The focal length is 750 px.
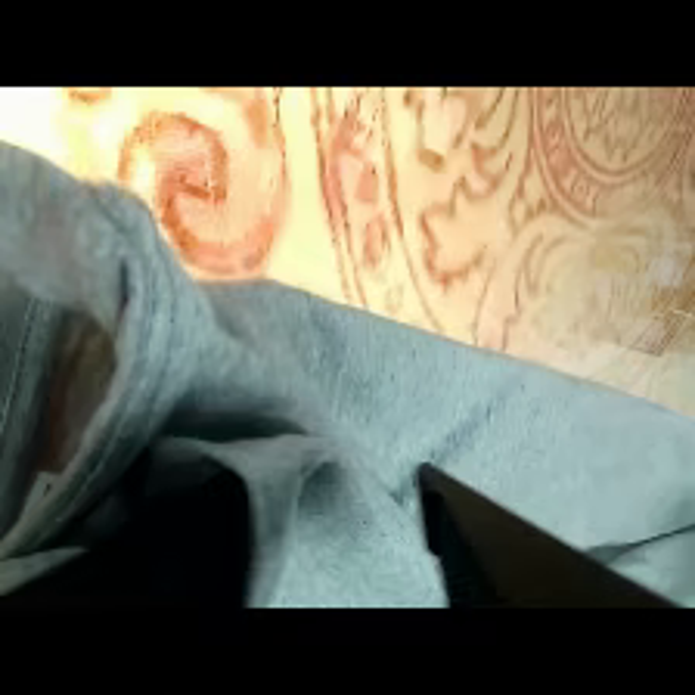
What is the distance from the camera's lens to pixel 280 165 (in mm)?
217

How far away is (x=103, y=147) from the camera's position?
17.9 cm

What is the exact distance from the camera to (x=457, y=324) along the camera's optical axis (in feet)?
0.988

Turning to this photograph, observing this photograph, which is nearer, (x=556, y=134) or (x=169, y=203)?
(x=169, y=203)

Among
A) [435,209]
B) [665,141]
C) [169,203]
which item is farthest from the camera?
[665,141]

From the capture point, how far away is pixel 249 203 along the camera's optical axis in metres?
0.212

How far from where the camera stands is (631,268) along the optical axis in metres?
0.404

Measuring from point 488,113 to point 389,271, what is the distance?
0.075 metres

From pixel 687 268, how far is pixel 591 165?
6.21 inches

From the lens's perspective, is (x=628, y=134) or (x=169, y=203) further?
(x=628, y=134)

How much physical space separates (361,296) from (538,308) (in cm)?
12.4

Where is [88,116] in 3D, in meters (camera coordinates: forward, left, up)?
(0.174, 0.055, 0.057)

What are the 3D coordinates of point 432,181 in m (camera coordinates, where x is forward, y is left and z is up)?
(0.266, -0.039, 0.064)

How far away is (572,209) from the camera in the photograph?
1.125ft

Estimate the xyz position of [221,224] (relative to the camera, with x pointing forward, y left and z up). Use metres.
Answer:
(0.207, 0.028, 0.038)

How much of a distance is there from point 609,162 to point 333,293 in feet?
0.610

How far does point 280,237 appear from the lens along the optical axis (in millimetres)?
224

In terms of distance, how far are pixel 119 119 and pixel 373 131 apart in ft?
0.296

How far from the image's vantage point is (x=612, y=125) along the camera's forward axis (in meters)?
0.348

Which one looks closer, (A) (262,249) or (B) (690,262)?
(A) (262,249)

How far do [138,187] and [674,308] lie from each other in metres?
0.383

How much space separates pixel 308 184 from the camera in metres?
0.226

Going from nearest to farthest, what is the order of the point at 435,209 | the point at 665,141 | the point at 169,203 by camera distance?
the point at 169,203 < the point at 435,209 < the point at 665,141
